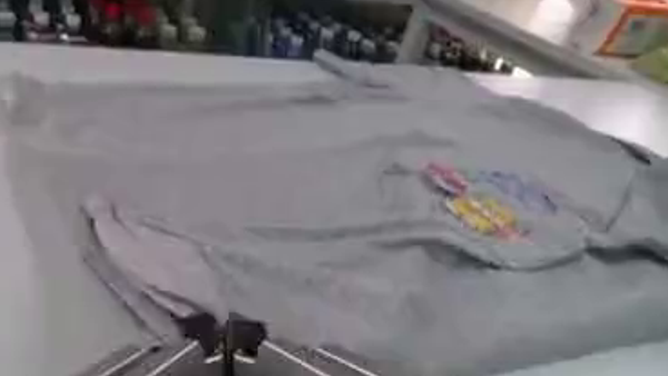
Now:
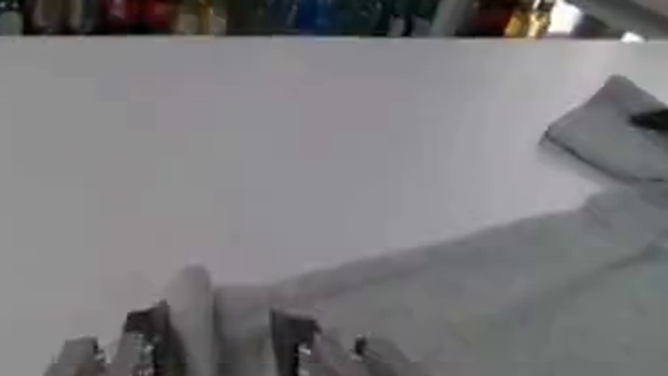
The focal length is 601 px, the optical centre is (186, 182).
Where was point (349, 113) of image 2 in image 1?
[217, 102]
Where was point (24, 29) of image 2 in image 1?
hidden
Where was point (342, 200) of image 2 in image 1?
[183, 150]
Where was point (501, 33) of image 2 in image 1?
hidden
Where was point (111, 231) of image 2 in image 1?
out of view
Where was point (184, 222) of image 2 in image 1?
[54, 152]
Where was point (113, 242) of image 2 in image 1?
out of view
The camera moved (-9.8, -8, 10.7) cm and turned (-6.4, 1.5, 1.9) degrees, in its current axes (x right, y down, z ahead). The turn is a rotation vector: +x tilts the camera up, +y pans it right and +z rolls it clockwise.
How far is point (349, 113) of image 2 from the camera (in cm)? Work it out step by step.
Match in image 1: (217, 102)
Lens distortion: small
Without the rotation = (217, 102) rotated by (6.4, -1.5, -1.9) degrees = (198, 32)
Disparity in x = 198 − 349 = -151 px
Pixels from centre = 198 − 186 = 12 px
Depth = (focal length × move right − pixels from centre × move ahead) ÷ disparity = (601 × (-9.8) − 12 × 10.7) ÷ (-151) = (-5889.8 − 128.4) ÷ (-151) = -6018.2 ÷ (-151) = 39.9 cm
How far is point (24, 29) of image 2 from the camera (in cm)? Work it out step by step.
Match in image 1: hidden, so can't triangulate
Depth by eye ≈ 116.7 cm
